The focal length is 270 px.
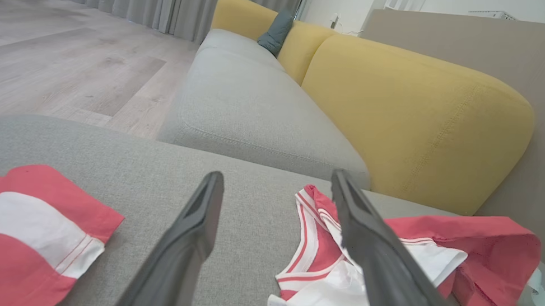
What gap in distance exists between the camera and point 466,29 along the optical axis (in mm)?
1025

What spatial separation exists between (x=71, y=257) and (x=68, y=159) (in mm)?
176

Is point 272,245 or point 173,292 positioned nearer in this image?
point 173,292

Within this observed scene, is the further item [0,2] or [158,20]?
[158,20]

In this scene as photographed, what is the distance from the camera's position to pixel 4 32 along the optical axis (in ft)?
5.110

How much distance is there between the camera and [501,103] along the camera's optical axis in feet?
2.064

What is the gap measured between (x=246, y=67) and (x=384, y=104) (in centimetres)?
64.0

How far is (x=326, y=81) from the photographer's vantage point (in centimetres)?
133.6

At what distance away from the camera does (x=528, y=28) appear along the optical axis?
802 millimetres

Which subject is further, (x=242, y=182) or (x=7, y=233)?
(x=242, y=182)

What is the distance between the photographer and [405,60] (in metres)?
0.867

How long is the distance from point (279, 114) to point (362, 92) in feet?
1.290

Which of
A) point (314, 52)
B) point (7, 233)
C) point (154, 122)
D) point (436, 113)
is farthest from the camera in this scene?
point (314, 52)

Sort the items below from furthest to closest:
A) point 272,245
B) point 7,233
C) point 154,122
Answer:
point 154,122
point 272,245
point 7,233

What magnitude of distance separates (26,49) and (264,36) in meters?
1.678

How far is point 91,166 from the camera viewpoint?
32.1 centimetres

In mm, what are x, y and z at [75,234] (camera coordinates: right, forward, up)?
(-145, 198, -60)

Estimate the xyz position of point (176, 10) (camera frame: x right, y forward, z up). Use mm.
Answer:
(-1155, 3299, 1727)

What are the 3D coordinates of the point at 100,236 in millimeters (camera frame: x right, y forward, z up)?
(-140, 221, -68)

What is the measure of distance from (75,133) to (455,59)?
4.040ft

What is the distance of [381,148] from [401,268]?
31.83 inches

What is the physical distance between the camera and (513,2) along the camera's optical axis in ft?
3.716

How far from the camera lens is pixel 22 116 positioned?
38.7 cm
